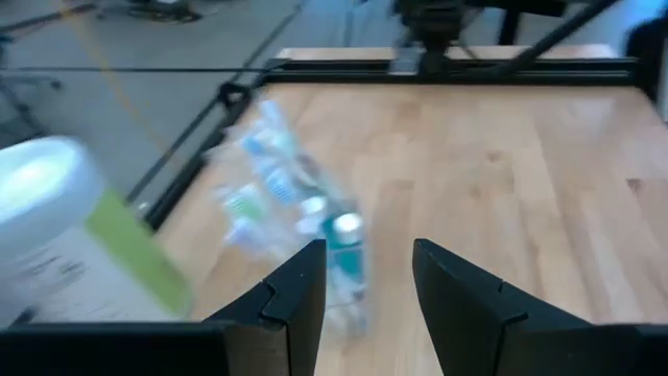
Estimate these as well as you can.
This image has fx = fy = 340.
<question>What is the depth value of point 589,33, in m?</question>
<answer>0.686 m</answer>
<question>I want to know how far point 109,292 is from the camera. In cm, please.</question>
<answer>28.7 cm</answer>
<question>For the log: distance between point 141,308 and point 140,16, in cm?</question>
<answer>520.7 cm</answer>
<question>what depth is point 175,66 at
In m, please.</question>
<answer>3.098 m</answer>
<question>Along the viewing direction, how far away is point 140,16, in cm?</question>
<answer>431.7 cm</answer>
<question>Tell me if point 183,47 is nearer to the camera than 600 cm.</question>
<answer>yes</answer>
